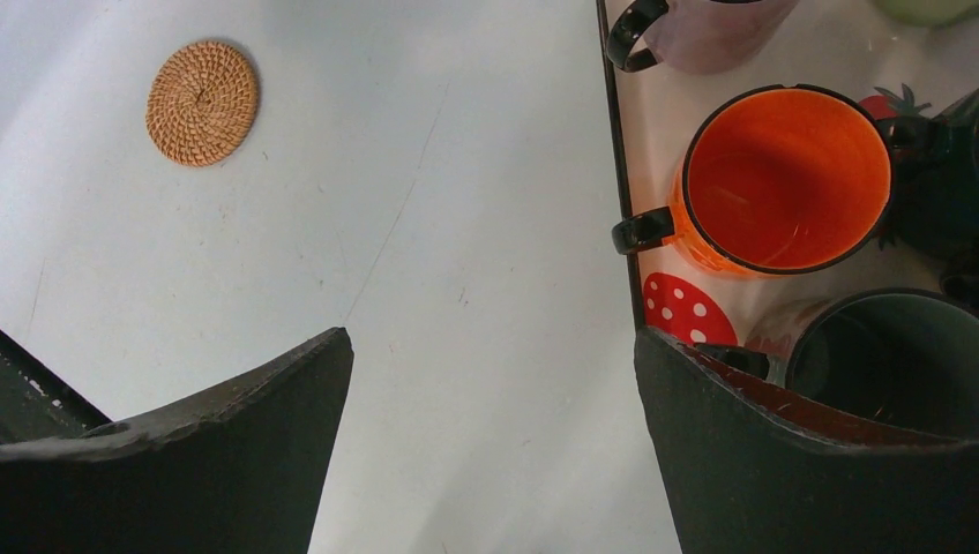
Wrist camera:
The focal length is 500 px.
TCP-closest the strawberry-print tray located at x=902, y=68 or the orange cup located at x=779, y=195 ... the orange cup
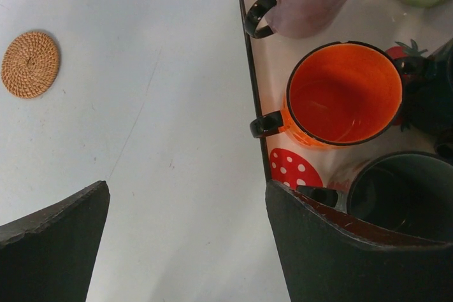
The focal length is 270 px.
TCP-closest the orange cup located at x=343, y=97 or the strawberry-print tray located at x=404, y=28 ... the orange cup
